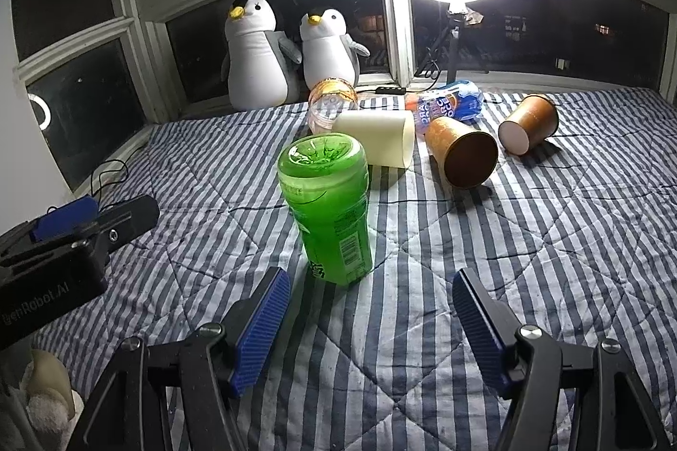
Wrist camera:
Which way the green cup at 331,209 moves to reach the blue bottle, left or right in the image: right.
toward the blue bottle, the camera-relative depth direction for the green cup at 331,209: farther
Looking at the image, the cream cup at 380,138 is positioned relative to the green cup at 331,209 in this vertical direction: up.
Camera depth of the green cup at 331,209 relative to the cream cup at 380,138: closer.
Toward the blue bottle, the green cup at 331,209 must move in the image in this vertical direction: up.
